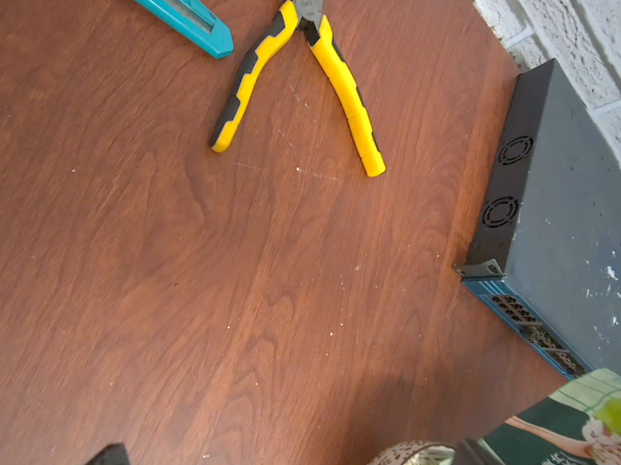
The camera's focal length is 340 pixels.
relative to the yellow-black cutter seen at (299,15), is the teal cutter seen at (175,8) left or right in the picture? left
Which vertical direction, in this photo, should the gripper move to close the distance between itself and the yellow-black cutter seen at (299,15)? up
